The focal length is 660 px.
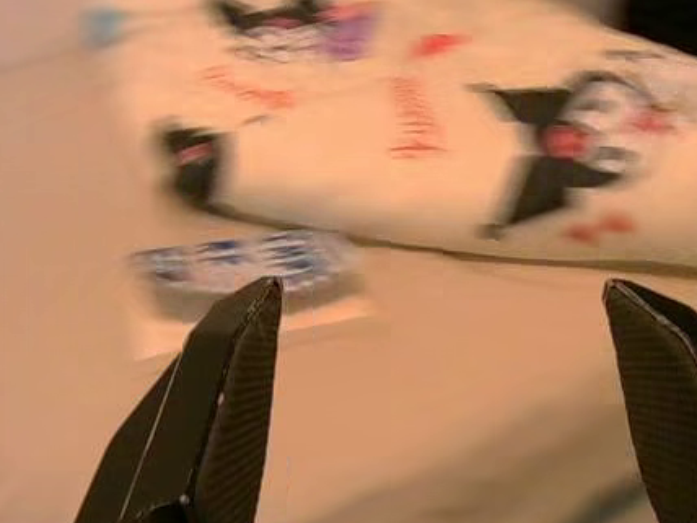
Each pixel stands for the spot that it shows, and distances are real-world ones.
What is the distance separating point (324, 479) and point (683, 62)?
528 millimetres

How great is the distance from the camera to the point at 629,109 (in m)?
0.636

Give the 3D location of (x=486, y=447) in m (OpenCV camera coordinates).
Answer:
(0.108, 0.145, 0.529)

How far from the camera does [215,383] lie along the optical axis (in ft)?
0.272

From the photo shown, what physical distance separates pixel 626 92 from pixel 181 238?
478 mm

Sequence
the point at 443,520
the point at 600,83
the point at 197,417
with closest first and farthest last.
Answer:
the point at 197,417 < the point at 443,520 < the point at 600,83

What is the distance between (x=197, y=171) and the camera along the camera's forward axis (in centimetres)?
70.2

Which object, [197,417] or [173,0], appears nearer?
[197,417]

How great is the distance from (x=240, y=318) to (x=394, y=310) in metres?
0.521

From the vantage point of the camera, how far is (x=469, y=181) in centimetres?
63.8

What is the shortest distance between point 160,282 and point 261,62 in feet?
1.281

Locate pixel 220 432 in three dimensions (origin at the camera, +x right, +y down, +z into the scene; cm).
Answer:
(-1.4, 1.9, 7.9)

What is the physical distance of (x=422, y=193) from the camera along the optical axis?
2.112 feet

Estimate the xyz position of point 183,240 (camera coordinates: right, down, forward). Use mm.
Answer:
(-168, -22, 696)

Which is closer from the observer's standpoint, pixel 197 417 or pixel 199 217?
pixel 197 417

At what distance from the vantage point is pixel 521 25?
0.818 meters

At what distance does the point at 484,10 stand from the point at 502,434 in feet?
2.130

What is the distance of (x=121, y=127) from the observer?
0.857 meters

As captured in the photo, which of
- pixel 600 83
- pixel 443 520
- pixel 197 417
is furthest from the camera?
pixel 600 83

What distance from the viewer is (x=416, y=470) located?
510mm

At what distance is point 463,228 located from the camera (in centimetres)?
64.0

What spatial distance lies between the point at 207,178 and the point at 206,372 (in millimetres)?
632
